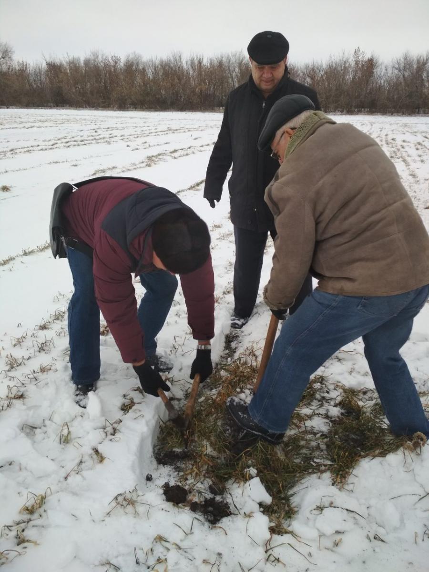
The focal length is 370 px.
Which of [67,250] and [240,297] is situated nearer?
[67,250]

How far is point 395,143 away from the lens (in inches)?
629

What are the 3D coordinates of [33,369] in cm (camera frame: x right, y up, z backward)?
(-139, -64, -283)

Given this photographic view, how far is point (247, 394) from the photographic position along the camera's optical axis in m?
2.68

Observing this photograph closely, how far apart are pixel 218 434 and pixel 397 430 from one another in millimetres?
1043

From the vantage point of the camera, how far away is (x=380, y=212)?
4.89 ft

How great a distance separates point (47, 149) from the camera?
1355 centimetres

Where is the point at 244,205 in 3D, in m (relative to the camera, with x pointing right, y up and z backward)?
(0.25, 0.65, -3.01)

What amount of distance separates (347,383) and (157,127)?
21.2 m

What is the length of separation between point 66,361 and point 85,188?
4.59 ft

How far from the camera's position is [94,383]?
8.89 ft

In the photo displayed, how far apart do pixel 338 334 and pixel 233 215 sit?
170cm

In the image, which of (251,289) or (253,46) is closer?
(253,46)

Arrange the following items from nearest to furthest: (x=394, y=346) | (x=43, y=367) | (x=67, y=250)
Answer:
(x=394, y=346) < (x=67, y=250) < (x=43, y=367)

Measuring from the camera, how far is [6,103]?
1423 inches

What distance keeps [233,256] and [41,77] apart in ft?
147

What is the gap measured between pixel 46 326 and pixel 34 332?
120 millimetres

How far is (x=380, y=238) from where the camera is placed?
1.51 m

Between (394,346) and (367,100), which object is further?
(367,100)

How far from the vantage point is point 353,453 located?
2162 mm

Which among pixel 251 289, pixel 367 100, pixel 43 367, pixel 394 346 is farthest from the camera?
pixel 367 100

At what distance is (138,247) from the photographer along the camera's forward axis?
1.85 m

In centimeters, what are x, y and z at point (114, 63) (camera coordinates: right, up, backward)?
(-1057, 2359, -3909)
